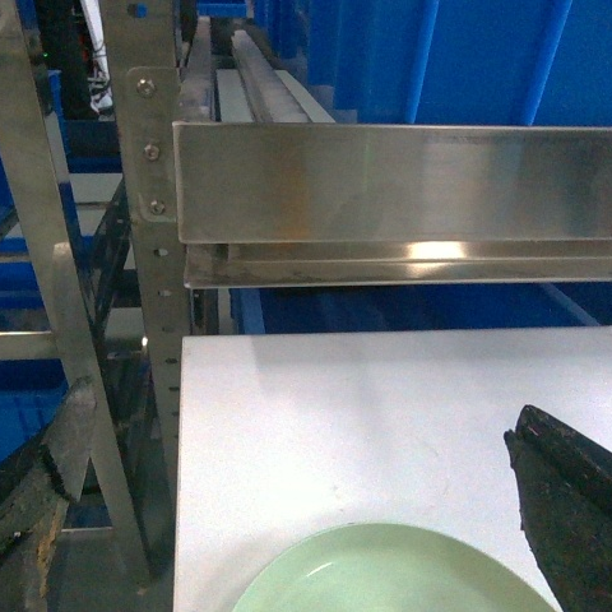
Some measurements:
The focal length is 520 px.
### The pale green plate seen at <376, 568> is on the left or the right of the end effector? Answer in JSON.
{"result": "right"}

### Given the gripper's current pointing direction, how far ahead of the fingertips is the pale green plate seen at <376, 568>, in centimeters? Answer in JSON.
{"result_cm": 8.9}

